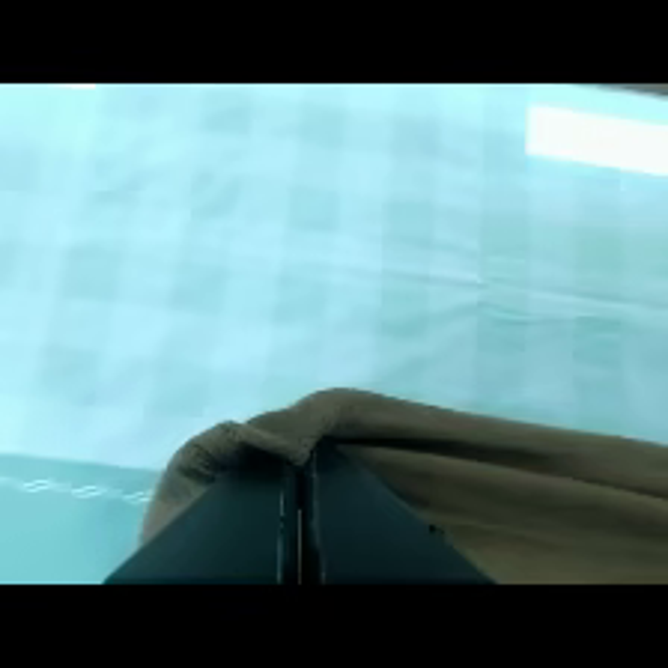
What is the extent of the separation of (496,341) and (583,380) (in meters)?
0.071

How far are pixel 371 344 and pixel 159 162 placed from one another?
21.7 cm

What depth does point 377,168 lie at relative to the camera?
0.575 meters

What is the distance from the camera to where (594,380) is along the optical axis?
0.539 meters

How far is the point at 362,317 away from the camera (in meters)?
0.538

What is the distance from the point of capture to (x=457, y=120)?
1.924ft

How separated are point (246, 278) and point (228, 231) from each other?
4.1cm

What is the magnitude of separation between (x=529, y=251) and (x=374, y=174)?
0.137 m

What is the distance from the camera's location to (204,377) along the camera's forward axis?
51.3cm

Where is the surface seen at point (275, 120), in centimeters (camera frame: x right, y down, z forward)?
(-2.8, -18.0, 57.4)

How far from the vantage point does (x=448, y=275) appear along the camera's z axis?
55.4 centimetres

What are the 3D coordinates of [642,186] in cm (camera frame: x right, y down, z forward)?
(27.1, -13.0, 58.5)

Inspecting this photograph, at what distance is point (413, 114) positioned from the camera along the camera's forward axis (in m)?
0.585

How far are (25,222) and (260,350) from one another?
0.201 meters

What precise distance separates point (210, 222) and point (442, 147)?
198 mm

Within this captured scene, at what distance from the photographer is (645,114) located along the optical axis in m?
0.602

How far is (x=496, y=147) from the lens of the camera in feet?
1.914

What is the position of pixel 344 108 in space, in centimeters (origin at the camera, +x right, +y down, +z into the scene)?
(2.7, -19.2, 58.1)
